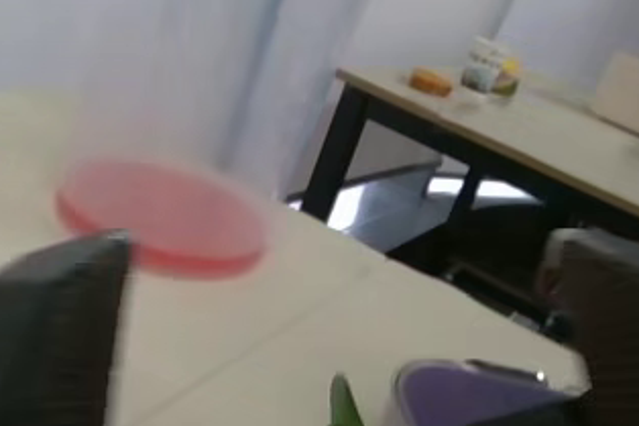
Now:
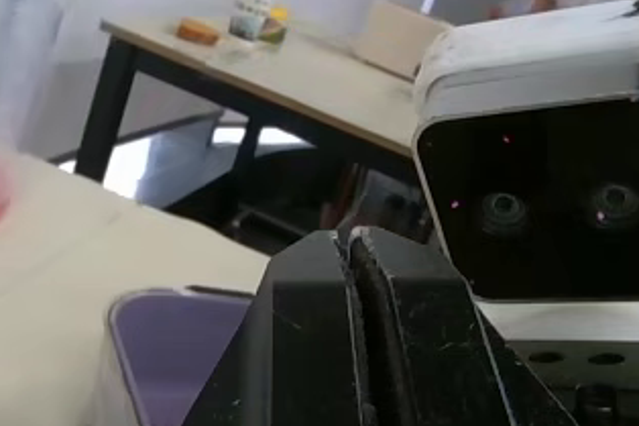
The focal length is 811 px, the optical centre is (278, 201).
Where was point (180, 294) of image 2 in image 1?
[462, 368]
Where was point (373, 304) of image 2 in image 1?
on the gripper
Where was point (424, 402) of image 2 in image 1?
on the gripper
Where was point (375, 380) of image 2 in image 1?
on the gripper
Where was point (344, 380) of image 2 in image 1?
on the gripper
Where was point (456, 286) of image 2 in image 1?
on the gripper
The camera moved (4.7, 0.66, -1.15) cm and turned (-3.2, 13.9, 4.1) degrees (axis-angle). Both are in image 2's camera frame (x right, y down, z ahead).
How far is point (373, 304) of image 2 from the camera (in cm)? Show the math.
Same point in image 1: it moves with the camera, so can't triangulate
Estimated depth ≈ 7.6 cm
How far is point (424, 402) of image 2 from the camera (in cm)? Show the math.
Same point in image 1: it moves with the camera, so can't triangulate
Estimated depth ≈ 6.3 cm
